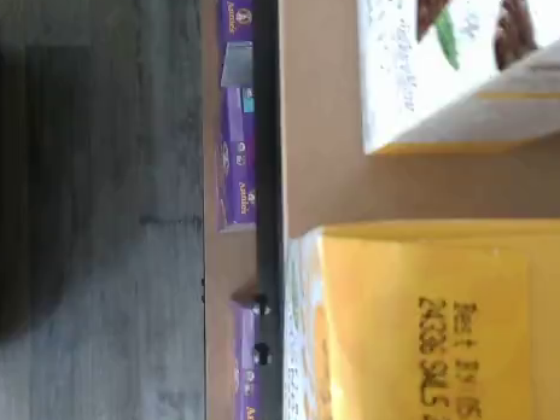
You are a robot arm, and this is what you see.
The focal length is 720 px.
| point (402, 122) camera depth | 221 mm |
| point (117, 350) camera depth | 956 mm |
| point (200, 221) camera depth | 987 mm |
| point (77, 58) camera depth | 981 mm |
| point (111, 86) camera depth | 984 mm |
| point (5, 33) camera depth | 969 mm |
